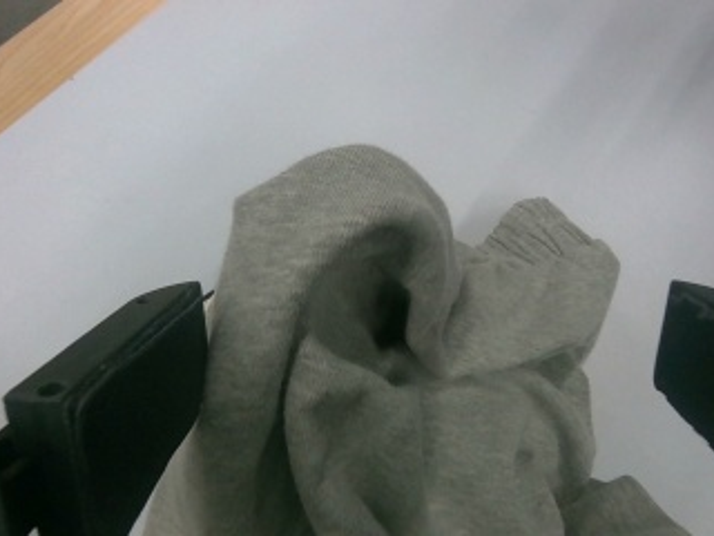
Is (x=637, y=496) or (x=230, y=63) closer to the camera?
(x=637, y=496)

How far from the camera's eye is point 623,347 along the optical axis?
0.824 feet

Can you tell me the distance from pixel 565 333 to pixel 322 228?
0.424ft

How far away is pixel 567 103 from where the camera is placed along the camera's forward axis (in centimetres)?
31.2

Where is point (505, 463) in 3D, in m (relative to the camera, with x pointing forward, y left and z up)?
(0.146, -0.046, -0.060)

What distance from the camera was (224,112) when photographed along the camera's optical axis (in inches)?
13.02

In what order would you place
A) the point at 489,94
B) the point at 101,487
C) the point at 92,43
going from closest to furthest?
the point at 101,487 < the point at 489,94 < the point at 92,43

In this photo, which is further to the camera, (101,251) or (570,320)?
(101,251)

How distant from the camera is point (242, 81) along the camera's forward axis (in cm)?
34.0

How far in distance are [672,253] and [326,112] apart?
0.758ft

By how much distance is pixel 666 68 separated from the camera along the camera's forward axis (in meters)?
0.316

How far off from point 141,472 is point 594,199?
285 millimetres

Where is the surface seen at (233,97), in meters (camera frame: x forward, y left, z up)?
(0.336, 0.084, 0.116)

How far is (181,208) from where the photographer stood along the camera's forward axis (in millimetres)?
306

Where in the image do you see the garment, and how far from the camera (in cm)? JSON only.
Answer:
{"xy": [409, 369], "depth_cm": 14.9}

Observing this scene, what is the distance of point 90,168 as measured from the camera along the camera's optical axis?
322 mm

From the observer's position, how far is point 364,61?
339 millimetres

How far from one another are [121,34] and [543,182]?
31.9 centimetres
